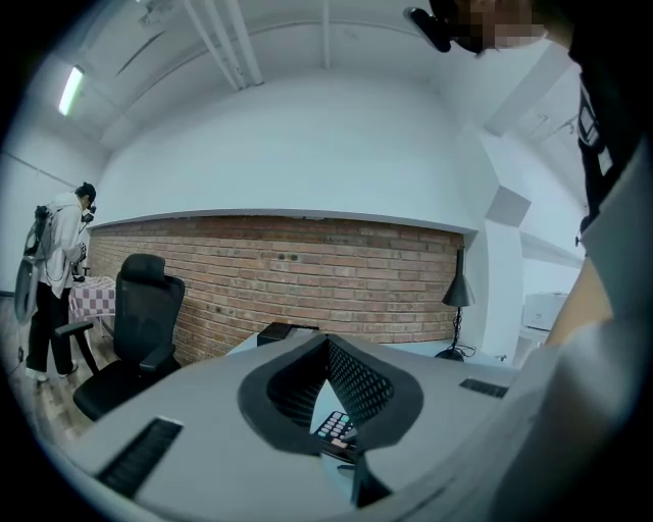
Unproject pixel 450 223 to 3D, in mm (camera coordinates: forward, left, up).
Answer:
(677, -658, 182)

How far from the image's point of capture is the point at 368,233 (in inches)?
32.16

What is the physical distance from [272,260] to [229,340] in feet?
1.836

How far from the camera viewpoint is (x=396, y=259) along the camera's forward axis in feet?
2.609

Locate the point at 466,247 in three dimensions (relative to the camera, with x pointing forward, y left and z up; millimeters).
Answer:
(760, -872, 66)

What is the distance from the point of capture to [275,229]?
834 millimetres

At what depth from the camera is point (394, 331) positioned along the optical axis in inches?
29.36

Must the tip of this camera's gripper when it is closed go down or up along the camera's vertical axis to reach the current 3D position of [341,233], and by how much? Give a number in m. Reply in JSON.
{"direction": "up", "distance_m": 0.183}

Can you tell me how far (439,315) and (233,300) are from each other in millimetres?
1197

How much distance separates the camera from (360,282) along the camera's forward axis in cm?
78.6

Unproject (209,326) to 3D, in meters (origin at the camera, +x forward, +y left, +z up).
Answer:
(0.774, 0.726, -0.430)

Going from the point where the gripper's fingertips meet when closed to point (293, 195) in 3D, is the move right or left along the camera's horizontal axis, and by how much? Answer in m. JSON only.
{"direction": "left", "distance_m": 0.170}

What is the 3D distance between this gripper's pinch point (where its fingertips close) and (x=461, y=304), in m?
0.646

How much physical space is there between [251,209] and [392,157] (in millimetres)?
810

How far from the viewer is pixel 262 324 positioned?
0.772 meters

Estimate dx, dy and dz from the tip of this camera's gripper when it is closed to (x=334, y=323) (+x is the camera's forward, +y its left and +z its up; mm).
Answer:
(655, -32, -291)

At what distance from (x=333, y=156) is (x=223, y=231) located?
77.8 centimetres

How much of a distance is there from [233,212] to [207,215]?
0.731 ft

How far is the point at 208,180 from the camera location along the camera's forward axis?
0.739 metres

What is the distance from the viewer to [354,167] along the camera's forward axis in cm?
72.0

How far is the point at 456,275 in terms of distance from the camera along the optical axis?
0.537m

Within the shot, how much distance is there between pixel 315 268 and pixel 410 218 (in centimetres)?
54.4
